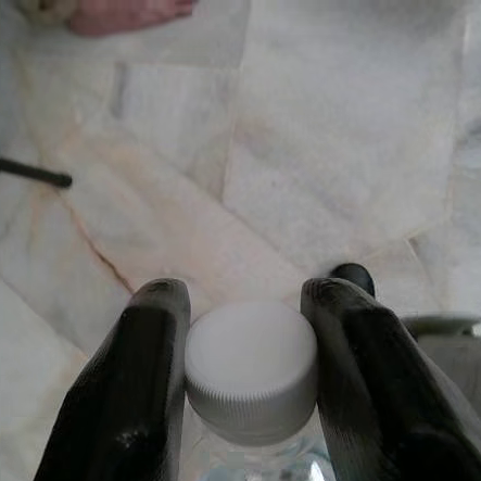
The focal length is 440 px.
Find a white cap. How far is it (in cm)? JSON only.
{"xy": [251, 364], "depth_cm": 8.4}
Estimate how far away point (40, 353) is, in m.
0.68
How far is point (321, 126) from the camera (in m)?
0.65
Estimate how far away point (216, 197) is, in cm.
66.5
